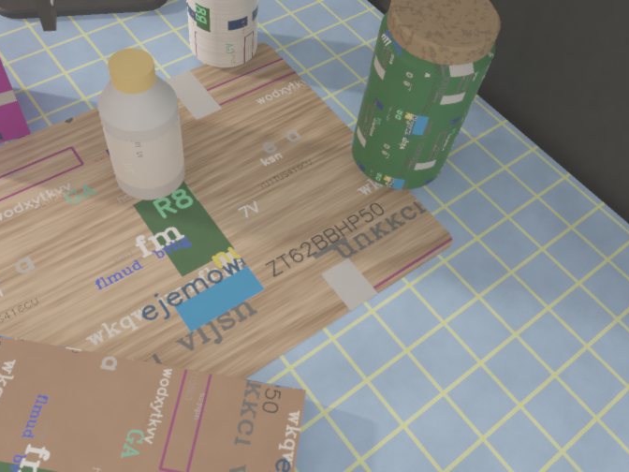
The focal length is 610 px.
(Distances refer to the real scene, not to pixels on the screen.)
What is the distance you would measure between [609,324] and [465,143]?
0.635 feet

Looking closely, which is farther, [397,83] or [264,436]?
[397,83]

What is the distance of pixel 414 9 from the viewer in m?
0.410

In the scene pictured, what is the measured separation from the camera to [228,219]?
483 millimetres

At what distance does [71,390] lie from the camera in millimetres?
379

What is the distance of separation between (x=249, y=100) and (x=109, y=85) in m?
0.164

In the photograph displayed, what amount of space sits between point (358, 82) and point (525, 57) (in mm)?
149

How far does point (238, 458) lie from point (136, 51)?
0.894 feet

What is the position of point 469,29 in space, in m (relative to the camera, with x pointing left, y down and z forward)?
(-0.102, -0.136, 0.405)

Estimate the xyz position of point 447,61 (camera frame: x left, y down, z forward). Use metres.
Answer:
(-0.087, -0.114, 0.401)

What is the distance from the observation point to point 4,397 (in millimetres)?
372

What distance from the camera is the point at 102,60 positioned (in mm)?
563

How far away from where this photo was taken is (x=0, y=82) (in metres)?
0.454

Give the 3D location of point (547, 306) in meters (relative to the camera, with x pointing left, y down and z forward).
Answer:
(-0.178, 0.054, 0.474)

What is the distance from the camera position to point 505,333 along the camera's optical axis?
0.457 metres

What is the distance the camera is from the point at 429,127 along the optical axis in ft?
1.474

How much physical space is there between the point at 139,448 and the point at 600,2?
0.454 meters

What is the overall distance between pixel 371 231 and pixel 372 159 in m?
0.059

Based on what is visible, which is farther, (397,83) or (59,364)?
(397,83)

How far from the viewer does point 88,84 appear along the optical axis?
0.545 meters
